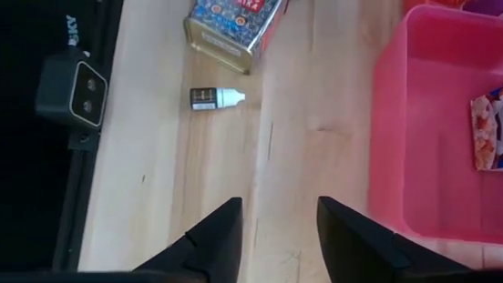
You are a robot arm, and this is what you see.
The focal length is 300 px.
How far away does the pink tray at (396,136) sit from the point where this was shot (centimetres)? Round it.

23

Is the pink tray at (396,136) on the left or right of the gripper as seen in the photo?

right

